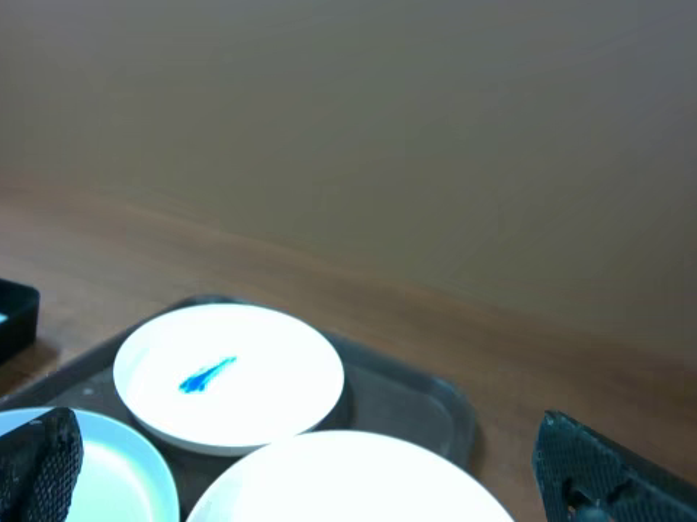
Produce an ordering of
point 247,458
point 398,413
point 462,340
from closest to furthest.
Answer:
point 247,458 → point 398,413 → point 462,340

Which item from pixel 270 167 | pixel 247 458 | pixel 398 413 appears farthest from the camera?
pixel 270 167

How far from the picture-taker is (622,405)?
18.73 inches

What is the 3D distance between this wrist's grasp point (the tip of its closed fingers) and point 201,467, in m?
0.25

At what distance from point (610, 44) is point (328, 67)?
29.8 cm

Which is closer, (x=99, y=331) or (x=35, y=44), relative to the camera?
(x=99, y=331)

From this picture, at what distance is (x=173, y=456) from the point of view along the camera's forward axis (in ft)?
1.02

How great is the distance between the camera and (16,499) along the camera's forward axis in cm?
7.1

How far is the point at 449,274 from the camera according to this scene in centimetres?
62.3

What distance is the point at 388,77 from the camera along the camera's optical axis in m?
0.56

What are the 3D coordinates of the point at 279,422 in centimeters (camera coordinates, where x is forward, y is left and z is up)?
(35.4, 5.3, -12.3)

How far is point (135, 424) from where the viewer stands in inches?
12.93

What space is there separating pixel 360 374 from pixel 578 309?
0.31m

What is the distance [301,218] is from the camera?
0.66 m

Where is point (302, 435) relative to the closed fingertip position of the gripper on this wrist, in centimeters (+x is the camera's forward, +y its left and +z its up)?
(22.5, 2.3, -8.5)

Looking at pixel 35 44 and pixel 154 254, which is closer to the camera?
pixel 154 254

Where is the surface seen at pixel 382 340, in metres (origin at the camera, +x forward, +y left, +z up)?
(0.504, -0.035, -0.084)

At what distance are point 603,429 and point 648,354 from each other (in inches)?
7.88

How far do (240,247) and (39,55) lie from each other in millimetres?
450

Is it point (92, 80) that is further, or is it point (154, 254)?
point (92, 80)

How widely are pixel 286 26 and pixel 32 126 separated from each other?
0.49 meters

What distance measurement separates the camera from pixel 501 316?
605 mm

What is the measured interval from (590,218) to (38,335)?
22.87 inches

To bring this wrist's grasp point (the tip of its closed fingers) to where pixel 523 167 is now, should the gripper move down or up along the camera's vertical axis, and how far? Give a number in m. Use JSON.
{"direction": "up", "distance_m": 0.141}

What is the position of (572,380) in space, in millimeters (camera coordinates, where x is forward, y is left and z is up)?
(500, -228, -122)

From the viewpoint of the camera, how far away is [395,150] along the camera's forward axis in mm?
588

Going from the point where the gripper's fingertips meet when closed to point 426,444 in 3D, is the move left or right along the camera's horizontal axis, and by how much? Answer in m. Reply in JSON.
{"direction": "right", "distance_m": 0.068}
